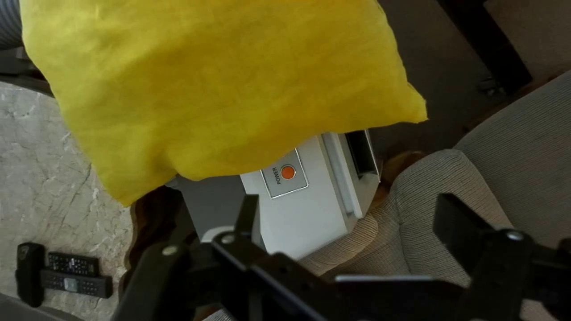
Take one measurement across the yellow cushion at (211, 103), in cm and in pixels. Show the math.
Actual size ≈ 36.5 cm
Edges: (58, 103), (425, 103)
Apparent size = 425 - 58 = 367 px
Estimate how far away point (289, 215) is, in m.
0.39
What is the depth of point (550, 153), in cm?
72.3
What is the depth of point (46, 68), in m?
0.32
